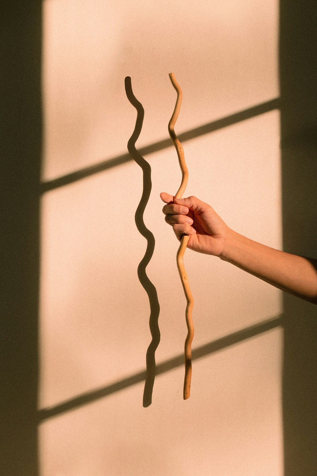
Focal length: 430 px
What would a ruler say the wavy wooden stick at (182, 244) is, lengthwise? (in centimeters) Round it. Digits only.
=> 61
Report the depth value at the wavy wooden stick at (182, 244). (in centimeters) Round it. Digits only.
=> 79
